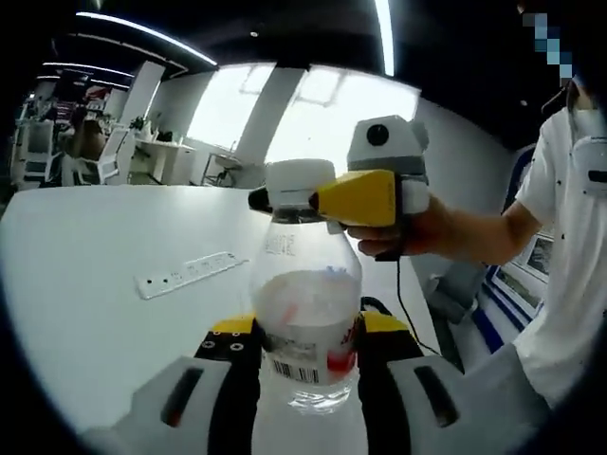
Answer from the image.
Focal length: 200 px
### Say how far the white power strip at (184, 275) is from the white cap at (291, 183). Reply in plain English.
The actual distance between the white power strip at (184, 275) and the white cap at (291, 183) is close to 0.36 metres.

### Depth reading at point (233, 118)? Reply in plain English.
In this image, the depth of point (233, 118) is roughly 3.07 metres.

### please estimate depth for point (381, 104)
Reply in plain English.
Judging by eye, point (381, 104) is 2.20 metres from the camera.

